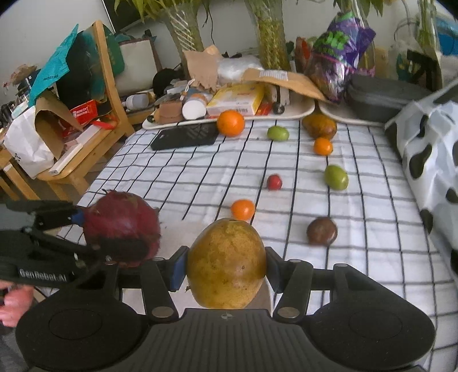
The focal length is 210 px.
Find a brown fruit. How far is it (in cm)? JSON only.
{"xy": [226, 264], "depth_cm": 10.6}
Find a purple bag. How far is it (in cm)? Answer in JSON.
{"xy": [337, 51], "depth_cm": 30.5}
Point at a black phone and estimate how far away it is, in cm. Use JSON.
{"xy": [194, 134], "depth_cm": 41.7}
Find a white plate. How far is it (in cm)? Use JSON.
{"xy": [302, 106], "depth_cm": 40.7}
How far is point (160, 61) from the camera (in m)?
0.950
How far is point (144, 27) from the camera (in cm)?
83.6
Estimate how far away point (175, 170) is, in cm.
36.6
